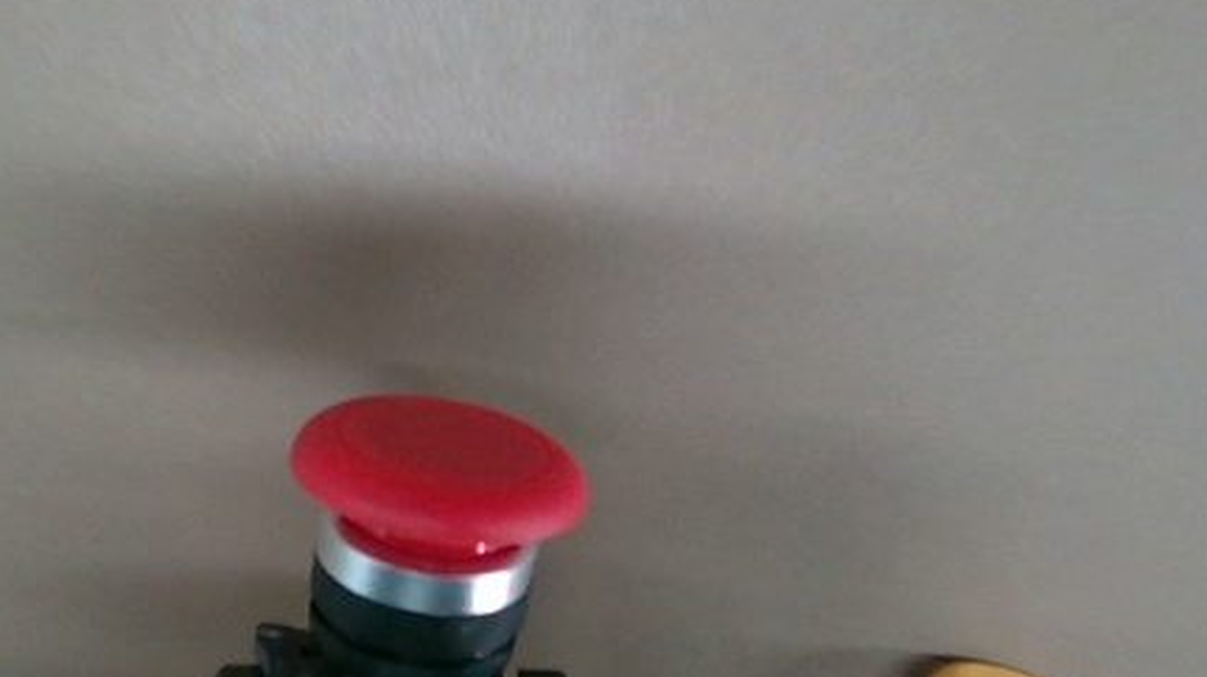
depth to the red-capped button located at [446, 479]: 14 centimeters.
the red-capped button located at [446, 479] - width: 4 centimeters.
